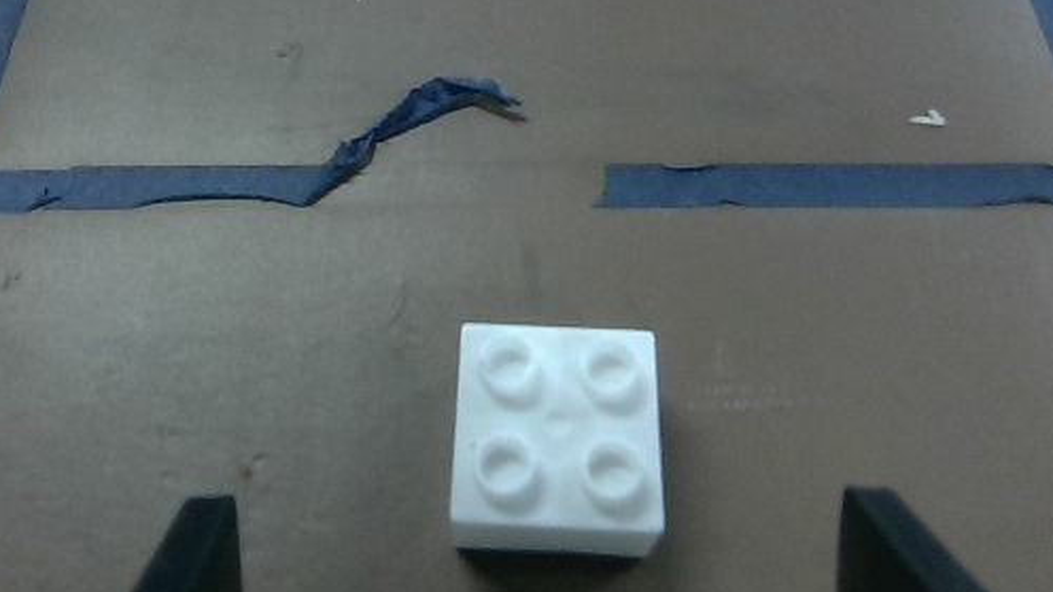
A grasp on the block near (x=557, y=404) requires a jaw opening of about 3.1 centimeters.
